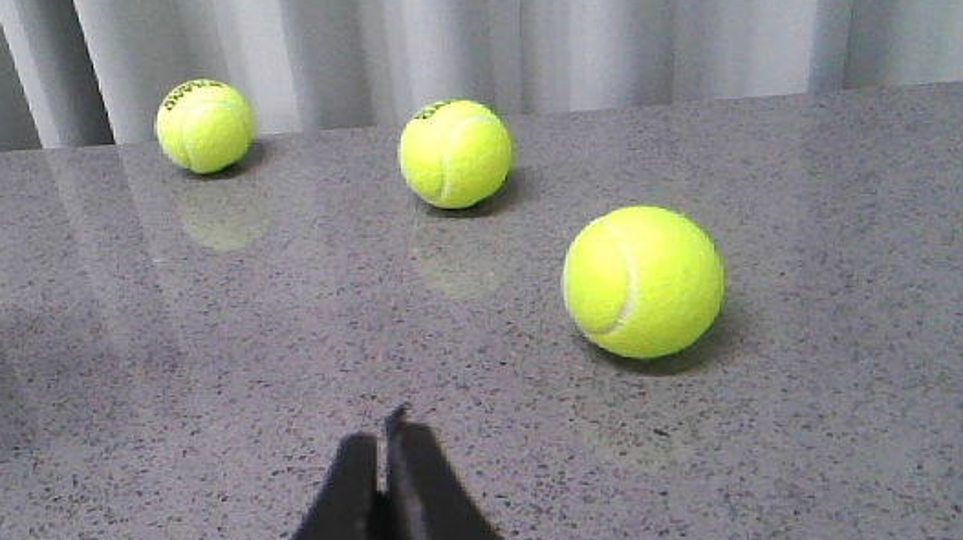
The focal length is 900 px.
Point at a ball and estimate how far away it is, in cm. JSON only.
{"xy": [643, 270], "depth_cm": 36.8}
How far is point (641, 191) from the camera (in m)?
0.538
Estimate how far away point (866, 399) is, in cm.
35.9
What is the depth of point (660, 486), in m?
0.334
